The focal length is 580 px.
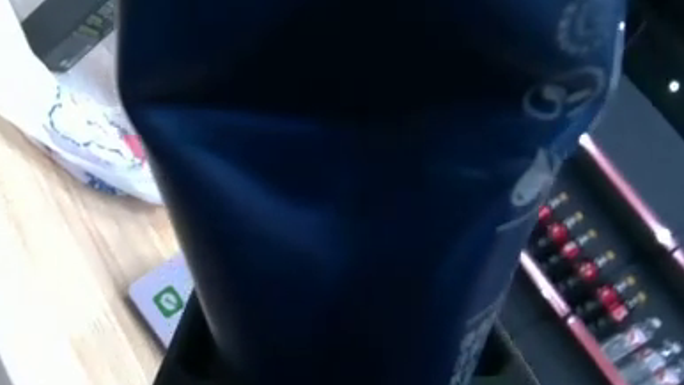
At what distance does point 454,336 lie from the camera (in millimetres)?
57

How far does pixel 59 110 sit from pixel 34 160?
0.144 feet

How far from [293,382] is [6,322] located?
28.0 cm

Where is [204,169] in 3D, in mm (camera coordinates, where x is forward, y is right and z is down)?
(49, -12, -2)

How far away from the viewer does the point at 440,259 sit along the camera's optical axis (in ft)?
0.17

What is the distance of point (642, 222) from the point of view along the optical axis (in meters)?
2.22

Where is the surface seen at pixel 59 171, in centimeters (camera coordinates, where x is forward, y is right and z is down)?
(40.9, -20.8, -1.6)

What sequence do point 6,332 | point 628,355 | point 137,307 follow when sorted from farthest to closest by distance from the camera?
point 628,355, point 137,307, point 6,332

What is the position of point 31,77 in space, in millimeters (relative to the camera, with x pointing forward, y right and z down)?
(400, -223, -83)

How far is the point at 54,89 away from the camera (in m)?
0.42

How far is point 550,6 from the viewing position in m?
0.04

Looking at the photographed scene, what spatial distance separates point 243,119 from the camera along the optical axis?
0.05 meters

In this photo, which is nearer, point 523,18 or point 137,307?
point 523,18

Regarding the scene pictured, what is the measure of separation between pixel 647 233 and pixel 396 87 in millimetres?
2427

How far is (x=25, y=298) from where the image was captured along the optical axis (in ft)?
0.98

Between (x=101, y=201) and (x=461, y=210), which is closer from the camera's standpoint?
(x=461, y=210)

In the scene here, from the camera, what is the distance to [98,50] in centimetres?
57.4

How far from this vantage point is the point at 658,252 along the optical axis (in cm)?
218.9

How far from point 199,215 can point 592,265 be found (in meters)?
2.33

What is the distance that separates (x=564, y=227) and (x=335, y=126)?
2.33 meters

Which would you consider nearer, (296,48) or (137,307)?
(296,48)

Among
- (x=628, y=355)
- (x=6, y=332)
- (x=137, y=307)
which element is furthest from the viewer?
(x=628, y=355)

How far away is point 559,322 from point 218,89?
2230 mm
